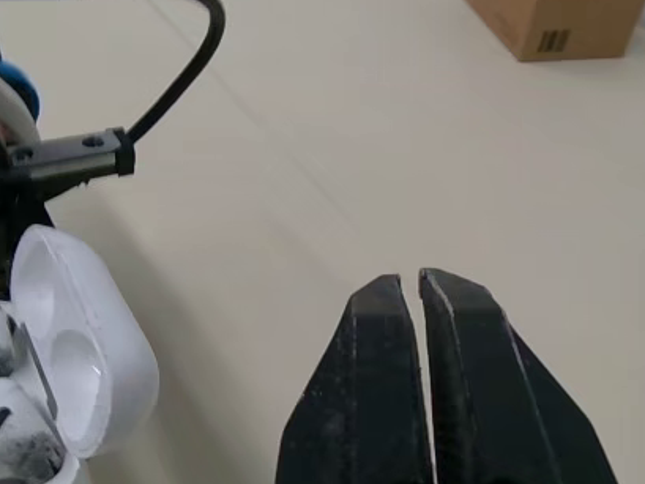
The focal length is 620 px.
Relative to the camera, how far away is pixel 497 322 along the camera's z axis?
0.075 meters

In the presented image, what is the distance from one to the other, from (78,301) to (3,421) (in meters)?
0.021

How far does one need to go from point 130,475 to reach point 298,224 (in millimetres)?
162

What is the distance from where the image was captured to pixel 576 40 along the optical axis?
1.647 feet

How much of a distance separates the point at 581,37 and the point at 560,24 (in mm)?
26

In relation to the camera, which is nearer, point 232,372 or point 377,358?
point 377,358

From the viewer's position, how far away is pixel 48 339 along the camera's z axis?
109mm

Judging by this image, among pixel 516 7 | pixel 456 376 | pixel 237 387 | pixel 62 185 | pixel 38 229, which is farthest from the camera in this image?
pixel 516 7

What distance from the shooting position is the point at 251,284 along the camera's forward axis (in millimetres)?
324

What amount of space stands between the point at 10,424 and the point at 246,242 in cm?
25.1

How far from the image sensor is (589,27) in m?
0.495

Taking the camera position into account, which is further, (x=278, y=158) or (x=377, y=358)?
(x=278, y=158)

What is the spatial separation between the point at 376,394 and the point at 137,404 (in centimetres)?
4.4

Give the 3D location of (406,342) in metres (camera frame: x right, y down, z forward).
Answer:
(0.010, 0.012, 0.073)

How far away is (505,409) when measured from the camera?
0.209 feet

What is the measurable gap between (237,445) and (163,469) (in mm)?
30

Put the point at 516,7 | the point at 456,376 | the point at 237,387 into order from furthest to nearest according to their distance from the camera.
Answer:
the point at 516,7
the point at 237,387
the point at 456,376

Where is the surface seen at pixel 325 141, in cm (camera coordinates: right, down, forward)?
(0.2, -6.8, 41.9)

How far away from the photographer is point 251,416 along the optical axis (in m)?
0.272

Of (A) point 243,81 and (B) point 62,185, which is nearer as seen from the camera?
(B) point 62,185

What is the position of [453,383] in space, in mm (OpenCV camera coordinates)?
(15, 16, 69)

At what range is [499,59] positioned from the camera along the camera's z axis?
513 mm

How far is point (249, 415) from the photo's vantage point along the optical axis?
0.272 m
